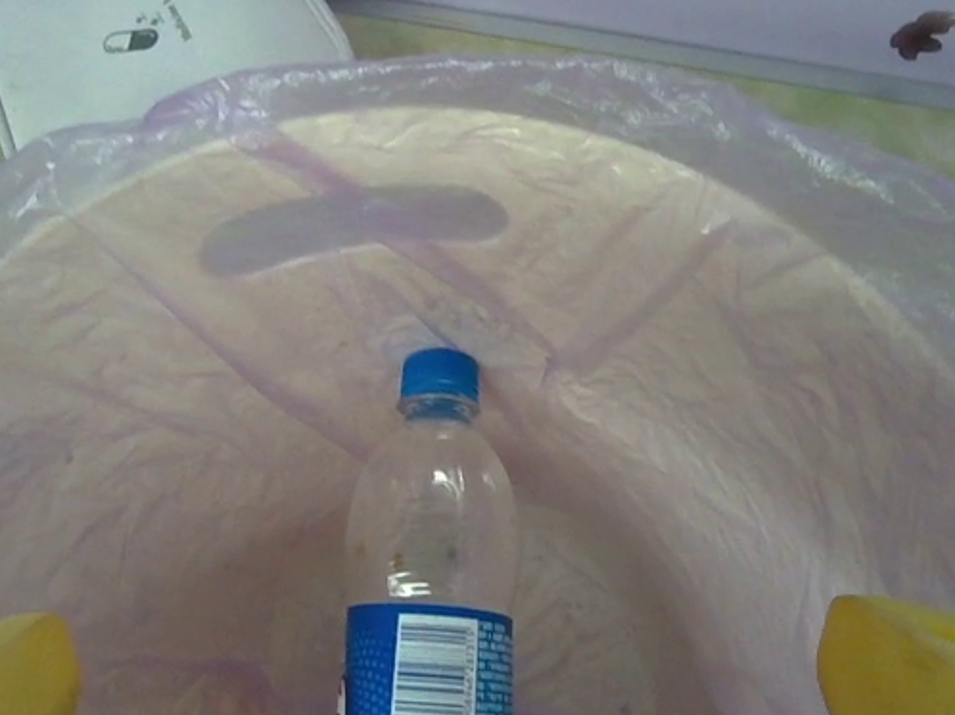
What about the crinkly pink bag located at (733, 388), within 0.2 meters of the jaw tips? Reply YES or NO.
Answer:
YES
Measured only along the gripper's pointing direction, how far away from the fingertips is the blue-capped bottle located at (430, 618)?
Answer:
Approximately 0.104 meters
